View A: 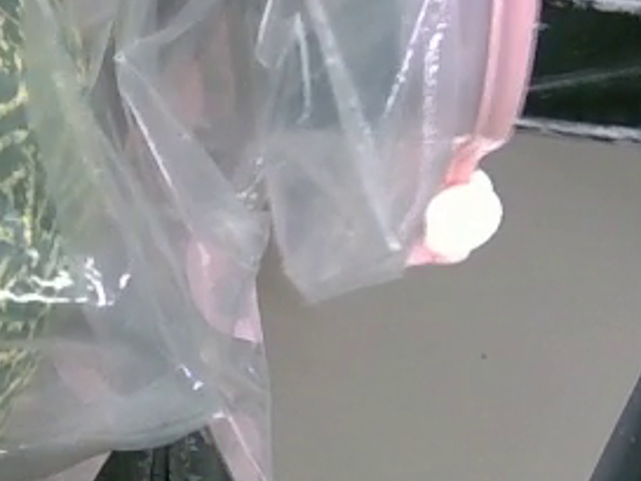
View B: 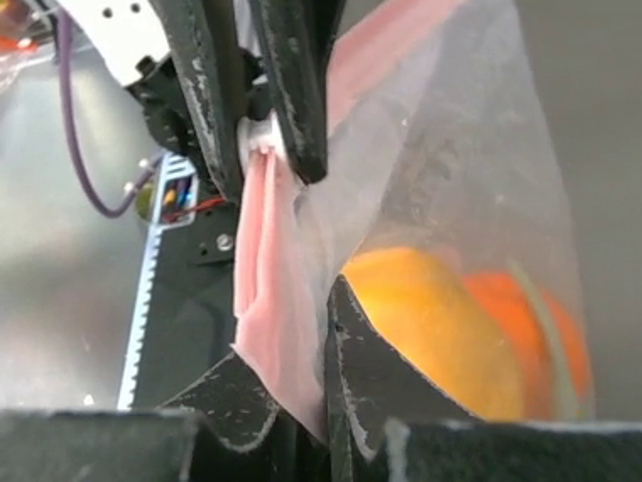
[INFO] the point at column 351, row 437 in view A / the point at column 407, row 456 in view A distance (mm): 18
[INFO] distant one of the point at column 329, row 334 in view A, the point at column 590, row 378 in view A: point at column 590, row 378 in view A
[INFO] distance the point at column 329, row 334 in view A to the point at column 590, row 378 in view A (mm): 89
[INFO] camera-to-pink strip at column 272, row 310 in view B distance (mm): 105
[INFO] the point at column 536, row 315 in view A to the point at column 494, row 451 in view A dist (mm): 41
